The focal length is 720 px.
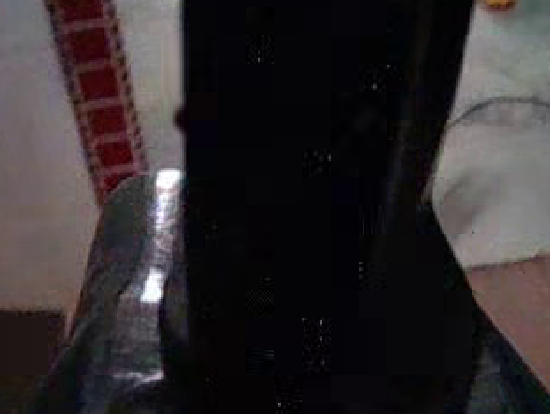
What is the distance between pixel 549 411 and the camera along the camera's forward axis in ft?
0.225

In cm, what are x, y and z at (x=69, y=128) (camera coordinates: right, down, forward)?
(-23.1, -8.8, 79.9)

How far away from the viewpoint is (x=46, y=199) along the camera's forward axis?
0.858 metres

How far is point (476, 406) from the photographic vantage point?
0.067m

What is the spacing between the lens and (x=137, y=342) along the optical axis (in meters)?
0.065

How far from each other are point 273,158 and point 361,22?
1.2 centimetres

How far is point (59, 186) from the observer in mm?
849

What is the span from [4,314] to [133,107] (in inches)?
14.60

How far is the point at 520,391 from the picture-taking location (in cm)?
6.9

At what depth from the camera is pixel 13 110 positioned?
0.771 m

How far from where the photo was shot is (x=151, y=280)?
0.239 ft

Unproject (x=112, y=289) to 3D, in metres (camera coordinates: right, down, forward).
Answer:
(-0.017, 0.008, 0.072)

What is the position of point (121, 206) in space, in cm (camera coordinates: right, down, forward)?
(-2.0, 0.0, 9.3)

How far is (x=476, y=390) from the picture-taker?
0.222ft
